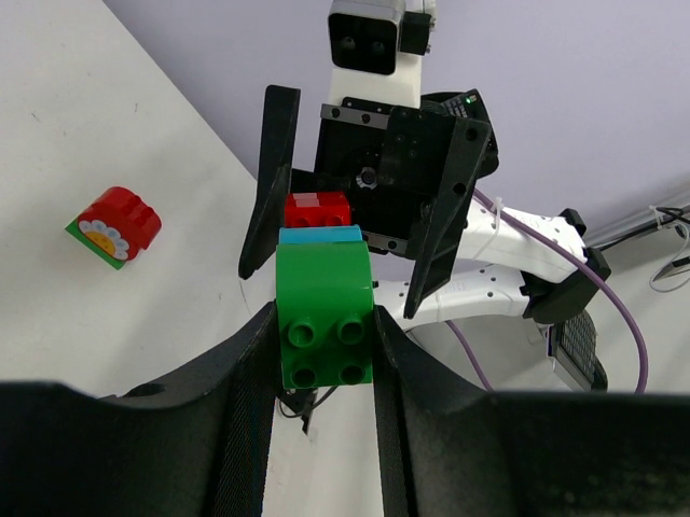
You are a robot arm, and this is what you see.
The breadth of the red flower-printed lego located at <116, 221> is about six centimetres.
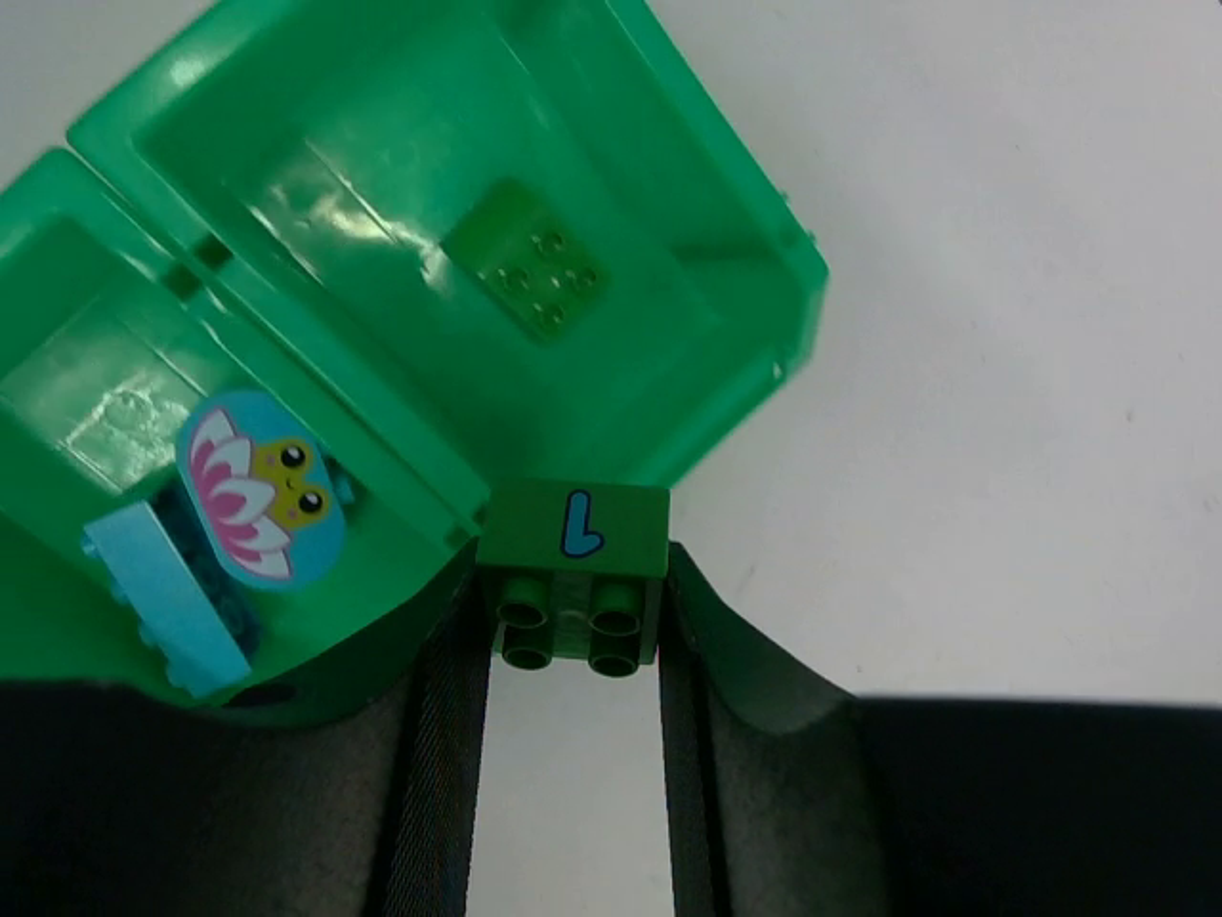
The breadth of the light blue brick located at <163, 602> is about two centimetres.
